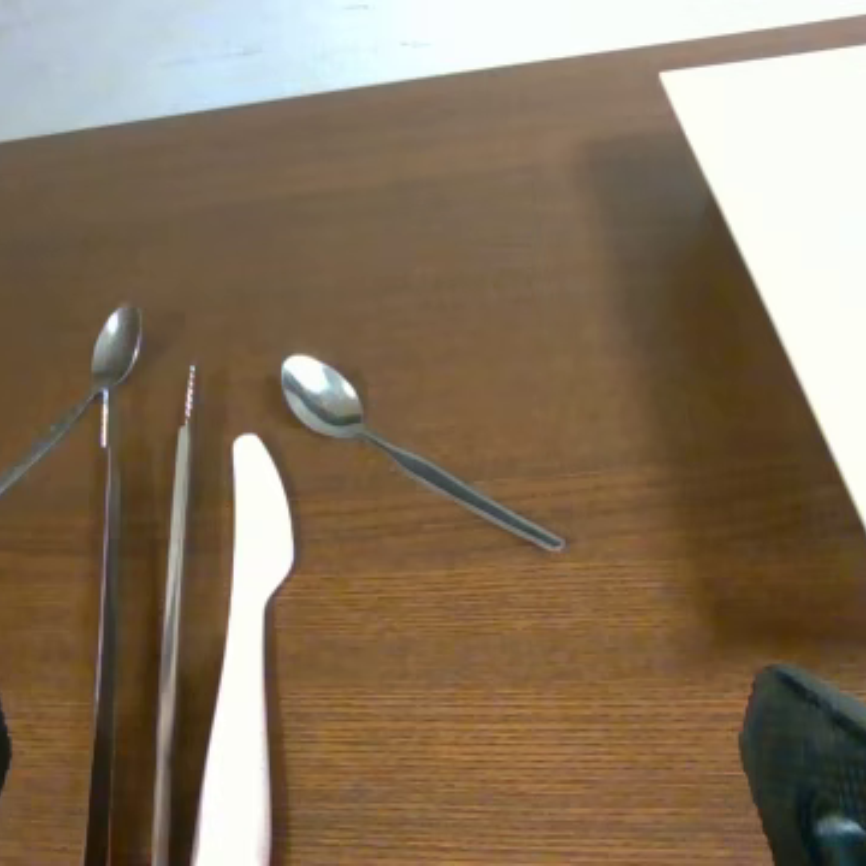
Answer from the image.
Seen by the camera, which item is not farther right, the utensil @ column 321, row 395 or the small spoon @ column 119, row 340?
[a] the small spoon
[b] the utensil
a
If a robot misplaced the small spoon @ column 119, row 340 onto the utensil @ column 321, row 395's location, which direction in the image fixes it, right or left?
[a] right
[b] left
b
